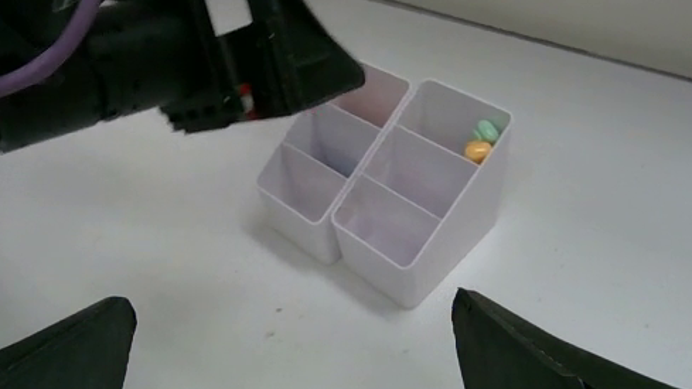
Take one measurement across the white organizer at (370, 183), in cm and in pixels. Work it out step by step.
Physical size ≈ 18.5 cm
Edges: (344, 260), (441, 84)
Size in pixels = sqrt((441 - 344)^2 + (260 - 84)^2) = 201 px
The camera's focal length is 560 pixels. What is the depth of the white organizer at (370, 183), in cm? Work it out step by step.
Depth = focal length * physical size / size in pixels = 560 * 18.5 / 201 = 51.5 cm
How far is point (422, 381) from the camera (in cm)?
47.5
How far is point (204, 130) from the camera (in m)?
0.33
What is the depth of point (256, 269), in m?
0.58
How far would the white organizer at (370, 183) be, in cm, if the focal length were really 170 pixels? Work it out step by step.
Depth = focal length * physical size / size in pixels = 170 * 18.5 / 201 = 15.6 cm
